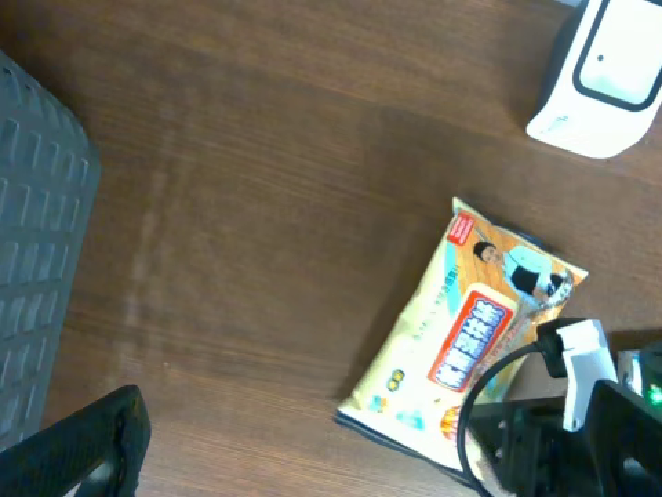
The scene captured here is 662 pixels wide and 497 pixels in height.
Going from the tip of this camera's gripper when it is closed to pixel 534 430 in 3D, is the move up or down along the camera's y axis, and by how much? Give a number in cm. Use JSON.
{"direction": "down", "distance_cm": 8.9}

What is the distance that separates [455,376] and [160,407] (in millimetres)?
259

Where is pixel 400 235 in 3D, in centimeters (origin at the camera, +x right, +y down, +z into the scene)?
(6.6, -1.2, 41.3)

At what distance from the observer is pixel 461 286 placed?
1.228 feet

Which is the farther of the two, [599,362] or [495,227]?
[495,227]

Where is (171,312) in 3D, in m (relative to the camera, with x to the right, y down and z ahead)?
(-0.140, 0.057, 0.410)

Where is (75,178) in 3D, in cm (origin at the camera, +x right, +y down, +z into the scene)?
(-20.1, -5.5, 37.2)

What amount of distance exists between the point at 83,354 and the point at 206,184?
182mm

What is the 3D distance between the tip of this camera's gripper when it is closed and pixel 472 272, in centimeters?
30.3

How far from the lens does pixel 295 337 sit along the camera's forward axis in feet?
1.342

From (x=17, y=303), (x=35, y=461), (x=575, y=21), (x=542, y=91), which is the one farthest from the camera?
(x=542, y=91)

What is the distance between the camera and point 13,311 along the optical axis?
31.6cm

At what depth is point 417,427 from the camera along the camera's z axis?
37.9 cm

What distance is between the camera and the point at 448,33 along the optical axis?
0.420 m

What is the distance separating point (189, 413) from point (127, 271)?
0.450 feet

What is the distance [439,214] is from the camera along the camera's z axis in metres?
0.413

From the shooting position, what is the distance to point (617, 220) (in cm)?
41.2

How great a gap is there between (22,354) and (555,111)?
0.454m

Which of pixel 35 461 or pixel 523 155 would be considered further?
pixel 523 155

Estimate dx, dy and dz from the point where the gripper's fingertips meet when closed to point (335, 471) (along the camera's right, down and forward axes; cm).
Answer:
(-0.3, 16.8, 30.9)

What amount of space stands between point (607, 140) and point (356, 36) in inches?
9.74

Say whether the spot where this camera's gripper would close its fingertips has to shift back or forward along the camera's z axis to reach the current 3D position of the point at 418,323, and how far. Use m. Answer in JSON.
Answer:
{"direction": "forward", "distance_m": 0.283}

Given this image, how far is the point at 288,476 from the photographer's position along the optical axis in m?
0.404

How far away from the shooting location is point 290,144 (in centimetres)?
41.7

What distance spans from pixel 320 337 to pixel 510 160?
24.5 cm

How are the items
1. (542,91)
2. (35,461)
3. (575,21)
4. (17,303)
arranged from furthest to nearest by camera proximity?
(542,91), (575,21), (17,303), (35,461)

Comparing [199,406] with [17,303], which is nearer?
[17,303]
